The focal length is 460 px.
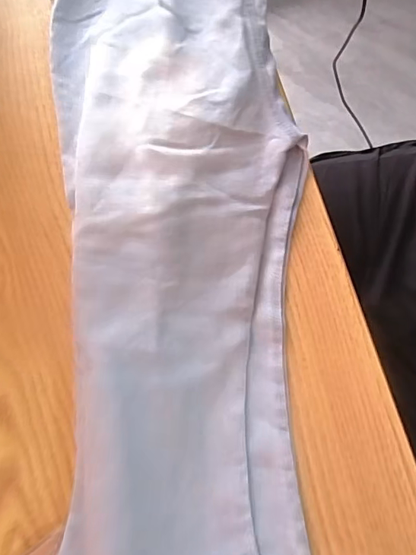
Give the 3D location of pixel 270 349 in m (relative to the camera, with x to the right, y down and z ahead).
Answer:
(0.044, 0.045, 0.325)

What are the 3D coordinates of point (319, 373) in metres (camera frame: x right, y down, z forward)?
(0.078, 0.062, 0.326)

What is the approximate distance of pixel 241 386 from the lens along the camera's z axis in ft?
1.055

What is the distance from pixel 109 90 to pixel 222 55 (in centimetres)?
8.9

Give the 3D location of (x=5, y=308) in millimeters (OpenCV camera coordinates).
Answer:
(-146, 18, 345)

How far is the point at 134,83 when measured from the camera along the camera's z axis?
0.324 metres

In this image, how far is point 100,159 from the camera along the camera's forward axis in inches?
12.42

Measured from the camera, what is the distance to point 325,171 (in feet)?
1.769

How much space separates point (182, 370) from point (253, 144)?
0.168m

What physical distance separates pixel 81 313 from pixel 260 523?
0.575 ft

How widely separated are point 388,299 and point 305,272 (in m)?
0.191

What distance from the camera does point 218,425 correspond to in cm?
31.6

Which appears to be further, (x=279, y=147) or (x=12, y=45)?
(x=12, y=45)

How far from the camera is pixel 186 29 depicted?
33.0cm

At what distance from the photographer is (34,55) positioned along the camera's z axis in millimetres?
362

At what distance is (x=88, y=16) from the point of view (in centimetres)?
35.2

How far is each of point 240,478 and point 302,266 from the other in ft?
0.474

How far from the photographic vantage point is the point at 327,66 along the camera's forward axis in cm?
111.4

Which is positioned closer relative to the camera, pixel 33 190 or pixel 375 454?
pixel 375 454

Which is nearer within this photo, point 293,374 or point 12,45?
point 293,374

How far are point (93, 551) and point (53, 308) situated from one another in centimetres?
15.1
